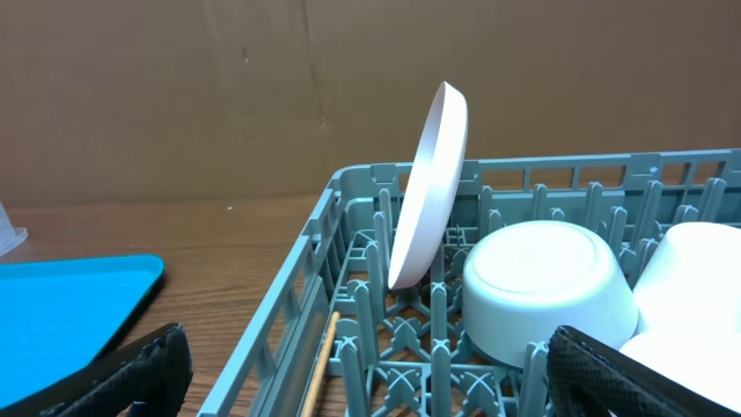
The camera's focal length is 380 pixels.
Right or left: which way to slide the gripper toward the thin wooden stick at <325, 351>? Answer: left
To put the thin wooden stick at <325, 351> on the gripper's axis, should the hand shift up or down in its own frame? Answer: down
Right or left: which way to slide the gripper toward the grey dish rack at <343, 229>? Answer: left
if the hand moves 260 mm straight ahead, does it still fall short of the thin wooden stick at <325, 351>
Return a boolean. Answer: False
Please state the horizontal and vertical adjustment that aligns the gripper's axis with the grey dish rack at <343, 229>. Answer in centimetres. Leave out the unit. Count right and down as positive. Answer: -3.0, 13.5
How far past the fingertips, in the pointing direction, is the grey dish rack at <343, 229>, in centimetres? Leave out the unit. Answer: 31.5
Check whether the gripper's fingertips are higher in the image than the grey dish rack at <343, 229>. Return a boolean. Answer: False
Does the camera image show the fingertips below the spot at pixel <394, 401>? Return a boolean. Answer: False
